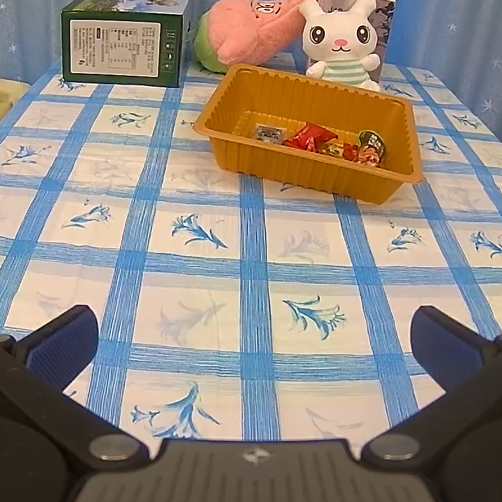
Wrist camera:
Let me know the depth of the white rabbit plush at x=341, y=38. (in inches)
28.9 in
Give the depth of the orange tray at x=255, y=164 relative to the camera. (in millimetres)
580 mm
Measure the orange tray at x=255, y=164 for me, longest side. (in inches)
10.8 in
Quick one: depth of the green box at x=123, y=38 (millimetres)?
725 mm
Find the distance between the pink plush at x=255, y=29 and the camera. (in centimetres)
80.2 cm
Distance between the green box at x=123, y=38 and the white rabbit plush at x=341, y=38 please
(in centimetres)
35.0 cm
